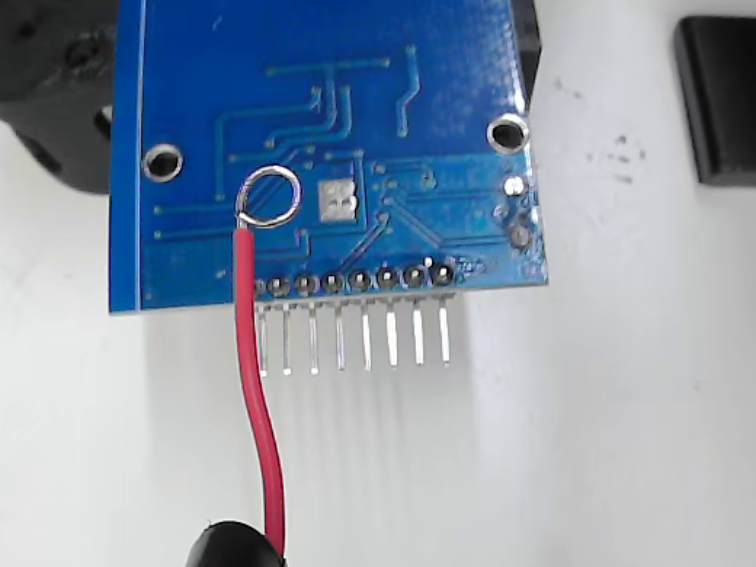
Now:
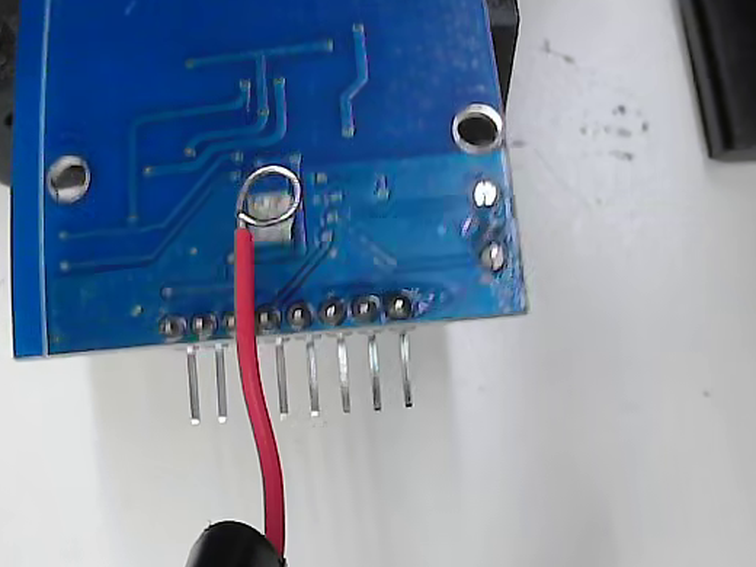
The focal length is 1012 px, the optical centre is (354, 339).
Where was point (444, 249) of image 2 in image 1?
[480, 229]
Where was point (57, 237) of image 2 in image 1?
[152, 211]
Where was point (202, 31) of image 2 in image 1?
[280, 45]
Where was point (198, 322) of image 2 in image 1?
[275, 282]
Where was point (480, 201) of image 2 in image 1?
[510, 191]
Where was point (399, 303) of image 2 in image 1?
[443, 271]
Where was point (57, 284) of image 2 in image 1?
[150, 250]
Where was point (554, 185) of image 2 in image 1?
[563, 203]
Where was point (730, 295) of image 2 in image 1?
[716, 302]
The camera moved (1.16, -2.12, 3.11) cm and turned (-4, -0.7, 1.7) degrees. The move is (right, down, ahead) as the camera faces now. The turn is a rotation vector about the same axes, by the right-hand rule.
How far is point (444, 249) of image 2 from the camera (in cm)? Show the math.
In image 1: (480, 229)
Lens distortion: small
With the camera's turn undone = (480, 229) rotated by (4, 0.7, -1.7) degrees = (490, 153)
Disparity in y = 153 - 249 = -96 px
Pixels from centre = 153 - 339 = -186 px
Depth = (focal length * move down - pixels from centre * move ahead) / disparity = (1012 * (-2.12) - (-186) * 3.11) / (-96) = (-2145.44 - (-578.46)) / (-96) = -1566.98 / (-96) = 16.3 cm
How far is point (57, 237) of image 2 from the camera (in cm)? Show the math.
In image 1: (152, 211)
Lens distortion: too large to triangulate
Depth by eye ≈ 16.7 cm
